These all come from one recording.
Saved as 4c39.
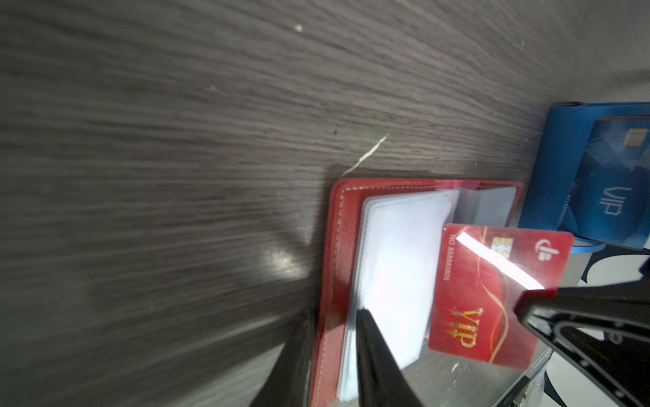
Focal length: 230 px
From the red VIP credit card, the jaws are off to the left as seen in the photo.
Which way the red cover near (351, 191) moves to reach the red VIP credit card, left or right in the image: right.
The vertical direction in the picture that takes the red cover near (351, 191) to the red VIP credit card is down.
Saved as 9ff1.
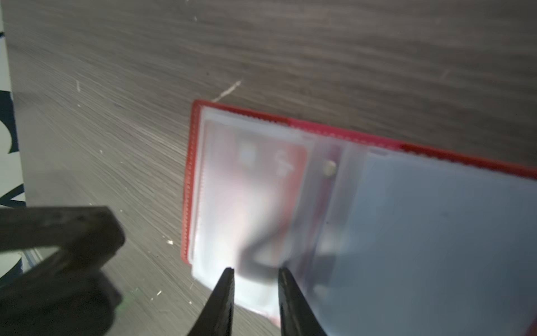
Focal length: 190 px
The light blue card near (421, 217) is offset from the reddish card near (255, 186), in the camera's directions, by 6.1 cm right, 0.8 cm down and 3.1 cm back.
